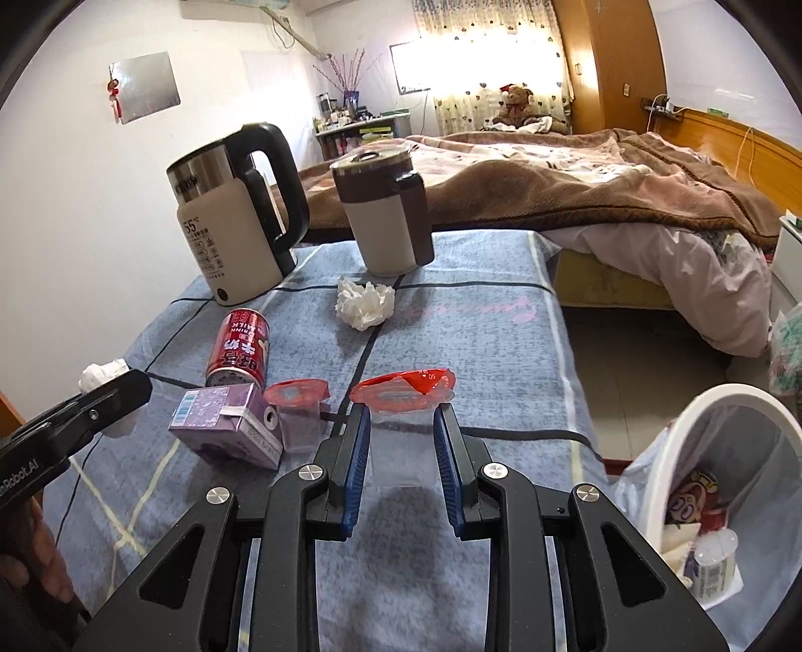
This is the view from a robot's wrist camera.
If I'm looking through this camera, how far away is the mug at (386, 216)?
Roughly 0.295 m.
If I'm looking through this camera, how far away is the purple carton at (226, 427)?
Roughly 0.156 m.
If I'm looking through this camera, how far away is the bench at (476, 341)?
Roughly 0.239 m.
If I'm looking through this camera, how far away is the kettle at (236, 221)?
Roughly 0.327 m.
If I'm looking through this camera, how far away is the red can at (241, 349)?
Roughly 0.227 m.
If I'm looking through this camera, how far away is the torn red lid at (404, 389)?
Roughly 0.119 m.
